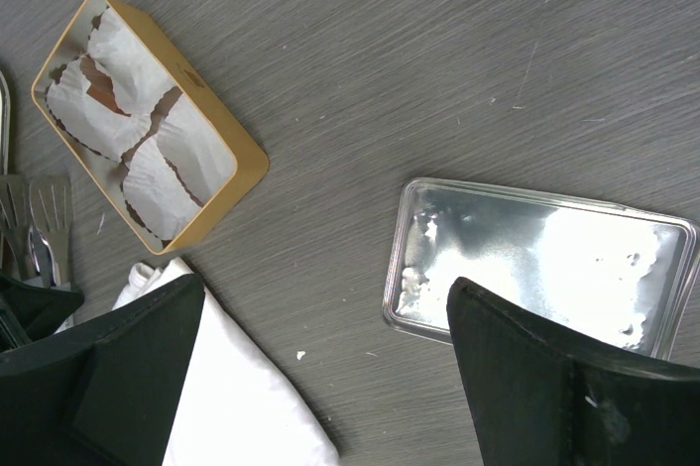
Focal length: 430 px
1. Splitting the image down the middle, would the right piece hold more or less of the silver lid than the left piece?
more
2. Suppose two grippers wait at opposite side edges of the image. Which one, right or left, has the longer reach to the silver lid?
left
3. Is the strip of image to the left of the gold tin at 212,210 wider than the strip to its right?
no
